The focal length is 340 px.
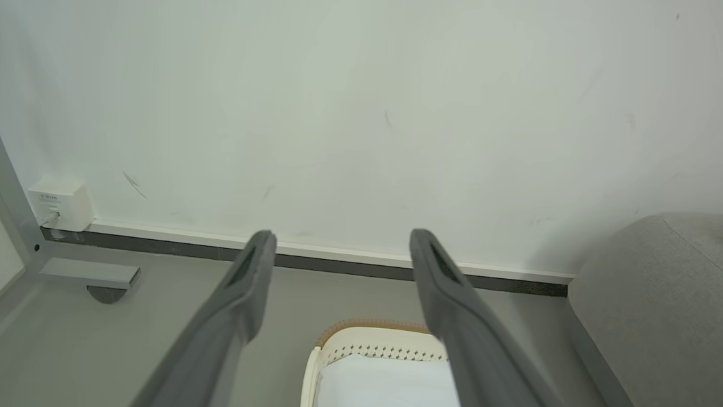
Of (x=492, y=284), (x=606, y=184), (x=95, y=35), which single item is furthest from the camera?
(x=492, y=284)

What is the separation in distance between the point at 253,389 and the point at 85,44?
62.4cm

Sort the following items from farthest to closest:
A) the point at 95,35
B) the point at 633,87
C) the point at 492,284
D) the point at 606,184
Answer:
the point at 492,284
the point at 606,184
the point at 633,87
the point at 95,35

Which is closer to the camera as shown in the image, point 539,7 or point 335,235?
point 539,7

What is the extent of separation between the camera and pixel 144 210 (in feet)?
2.200

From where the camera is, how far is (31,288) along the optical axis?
22.64 inches

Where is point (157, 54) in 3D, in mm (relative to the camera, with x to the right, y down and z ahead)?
(-330, -242, 516)

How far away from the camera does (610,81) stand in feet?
1.911

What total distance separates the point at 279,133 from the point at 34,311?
0.565 meters

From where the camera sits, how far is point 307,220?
0.703 metres

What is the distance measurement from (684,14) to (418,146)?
44.8 centimetres

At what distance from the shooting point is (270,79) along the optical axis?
54.9cm

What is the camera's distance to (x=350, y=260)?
29.62 inches

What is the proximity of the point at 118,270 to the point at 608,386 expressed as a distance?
2.939ft

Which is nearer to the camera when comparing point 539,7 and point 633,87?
point 539,7

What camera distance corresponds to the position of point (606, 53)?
1.830 ft

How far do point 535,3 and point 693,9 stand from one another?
0.254 metres

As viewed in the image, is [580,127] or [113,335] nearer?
[113,335]

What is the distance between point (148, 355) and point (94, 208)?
1.138 feet

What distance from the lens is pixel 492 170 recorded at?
2.171 feet

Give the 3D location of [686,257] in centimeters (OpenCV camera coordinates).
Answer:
(47.8, 7.9, 50.5)

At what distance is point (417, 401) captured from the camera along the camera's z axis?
0.489 meters

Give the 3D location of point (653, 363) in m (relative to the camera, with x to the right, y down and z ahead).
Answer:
(0.429, 0.235, 0.495)
